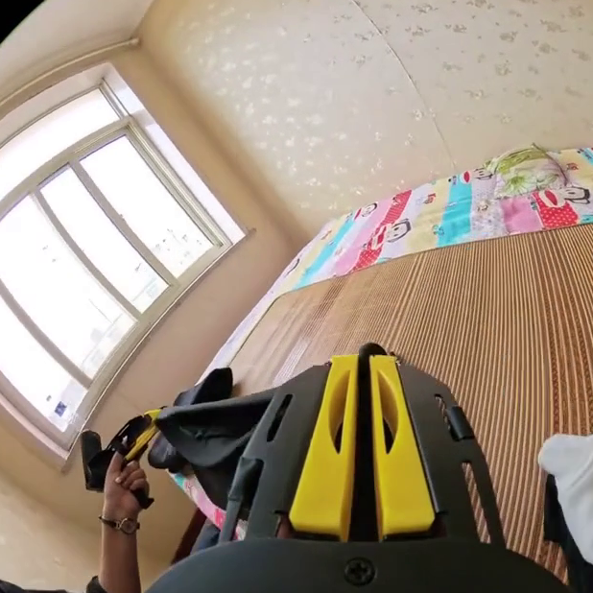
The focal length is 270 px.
Where along the depth axis is point x=345, y=223, counting from the camera? Give it in m. Answer: 1.64 m
Please estimate how far point x=509, y=519 lies from point x=169, y=233. Give it in m. Answer: 2.26 m
what depth is point x=203, y=302 at
Give it in m. Answer: 1.73 m
Could you tell me how far apart point x=265, y=185 and point x=335, y=157 really are? Give it in m. Answer: 0.64 m
